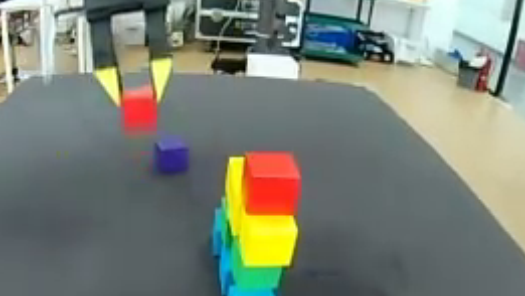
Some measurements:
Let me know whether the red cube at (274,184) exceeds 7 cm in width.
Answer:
No.
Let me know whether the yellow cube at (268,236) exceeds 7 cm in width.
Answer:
No.
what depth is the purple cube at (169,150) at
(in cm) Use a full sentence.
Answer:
The purple cube at (169,150) is at a depth of 46.1 cm.
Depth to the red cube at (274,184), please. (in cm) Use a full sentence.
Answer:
The red cube at (274,184) lies at roughly 25.3 cm from the camera.
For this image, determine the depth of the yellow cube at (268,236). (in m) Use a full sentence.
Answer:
The camera sees the yellow cube at (268,236) at a depth of 0.260 m.
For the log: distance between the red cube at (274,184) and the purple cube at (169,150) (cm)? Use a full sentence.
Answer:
The segment joining the red cube at (274,184) and the purple cube at (169,150) has a length of 23.1 cm.
